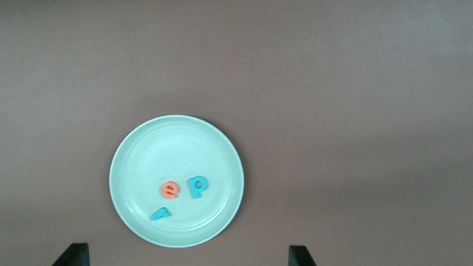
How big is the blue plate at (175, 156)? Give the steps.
True size ≈ 19.9 cm
Opposite edges: (109, 181), (243, 181)
Size in pixels = 243 - 109 = 134 px
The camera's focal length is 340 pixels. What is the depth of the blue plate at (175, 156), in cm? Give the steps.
Depth = focal length * true size / size in pixels = 340 * 19.9 / 134 = 50.5 cm
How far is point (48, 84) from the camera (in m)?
0.525
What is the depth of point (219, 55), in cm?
51.3
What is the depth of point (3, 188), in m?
0.539
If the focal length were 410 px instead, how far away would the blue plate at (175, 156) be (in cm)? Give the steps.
Depth = focal length * true size / size in pixels = 410 * 19.9 / 134 = 60.9 cm
